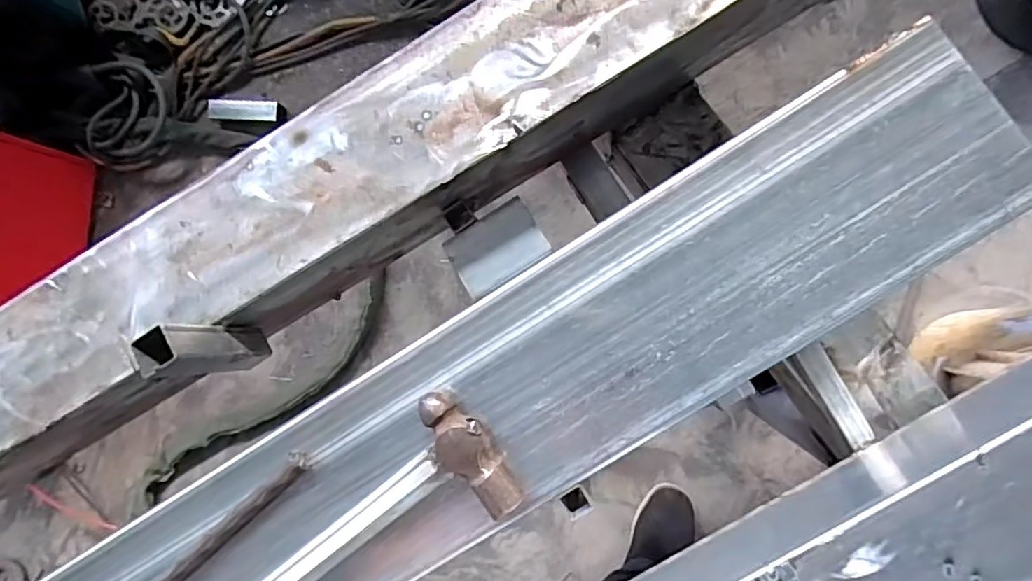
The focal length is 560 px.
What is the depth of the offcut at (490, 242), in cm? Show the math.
Opposite edges: (456, 272), (536, 222)
Physical span ~ 7.0 cm
Span in the image = sqrt((536 - 456)**2 + (272 - 222)**2) = 94 px
Distance from the camera = focal length * physical span / span in the image = 560 * 7.0 / 94 = 41.7 cm
